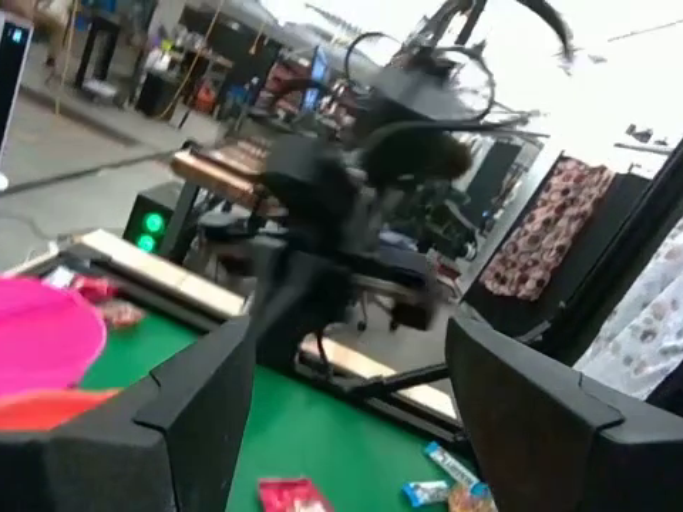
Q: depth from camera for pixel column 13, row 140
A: 330.6 centimetres
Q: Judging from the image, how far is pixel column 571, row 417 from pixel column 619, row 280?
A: 69.2 centimetres
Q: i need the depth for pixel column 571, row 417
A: 6.5 centimetres
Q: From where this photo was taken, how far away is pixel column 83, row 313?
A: 45.7 centimetres
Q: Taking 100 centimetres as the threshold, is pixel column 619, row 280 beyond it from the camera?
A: nope
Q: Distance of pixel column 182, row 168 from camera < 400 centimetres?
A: yep
